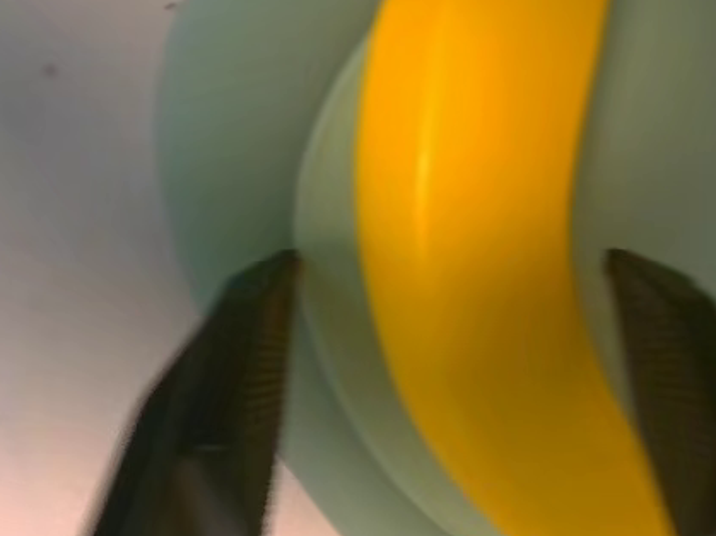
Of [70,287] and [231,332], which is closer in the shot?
[231,332]

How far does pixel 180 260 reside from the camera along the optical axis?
14.5 centimetres

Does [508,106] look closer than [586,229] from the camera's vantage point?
Yes

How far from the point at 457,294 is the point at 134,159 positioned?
7.0cm

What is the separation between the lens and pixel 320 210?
144 millimetres

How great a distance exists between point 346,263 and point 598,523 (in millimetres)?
75

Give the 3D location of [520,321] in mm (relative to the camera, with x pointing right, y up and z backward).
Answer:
(31, -10, -128)

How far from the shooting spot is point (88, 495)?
0.162 metres

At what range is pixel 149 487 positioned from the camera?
81mm

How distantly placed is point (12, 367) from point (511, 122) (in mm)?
116

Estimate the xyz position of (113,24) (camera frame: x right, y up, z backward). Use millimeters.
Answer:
(-46, 46, -127)

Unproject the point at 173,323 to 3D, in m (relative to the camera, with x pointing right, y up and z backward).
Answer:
(-0.040, -0.012, -0.150)

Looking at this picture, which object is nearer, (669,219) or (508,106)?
(508,106)

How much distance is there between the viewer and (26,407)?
154 millimetres

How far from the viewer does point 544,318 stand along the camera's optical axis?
130mm

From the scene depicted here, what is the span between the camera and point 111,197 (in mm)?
139

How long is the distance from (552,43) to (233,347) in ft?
0.244

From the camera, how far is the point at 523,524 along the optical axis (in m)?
0.136

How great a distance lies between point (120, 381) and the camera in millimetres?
154

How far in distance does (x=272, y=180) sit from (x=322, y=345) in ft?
0.127

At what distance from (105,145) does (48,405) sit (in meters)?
0.061
